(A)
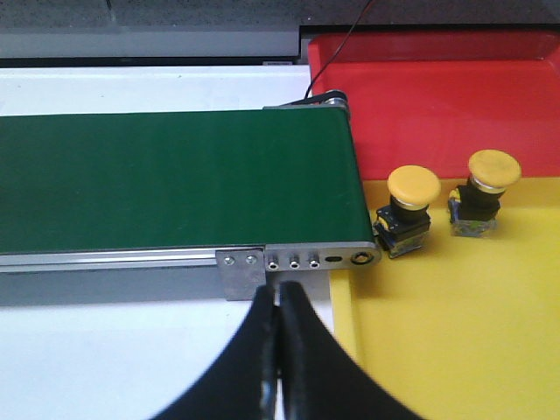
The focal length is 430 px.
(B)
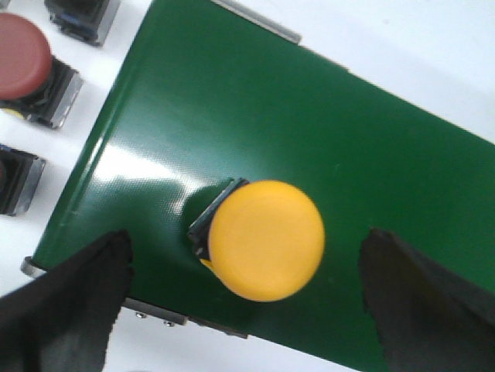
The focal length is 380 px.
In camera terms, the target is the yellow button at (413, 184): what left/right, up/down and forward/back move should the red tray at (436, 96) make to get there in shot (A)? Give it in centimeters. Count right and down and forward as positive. (-8.7, +11.0, -19.4)
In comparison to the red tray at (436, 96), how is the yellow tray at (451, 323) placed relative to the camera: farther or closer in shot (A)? closer
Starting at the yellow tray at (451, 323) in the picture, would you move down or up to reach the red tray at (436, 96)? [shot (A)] up
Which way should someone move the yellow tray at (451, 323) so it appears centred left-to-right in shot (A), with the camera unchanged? left
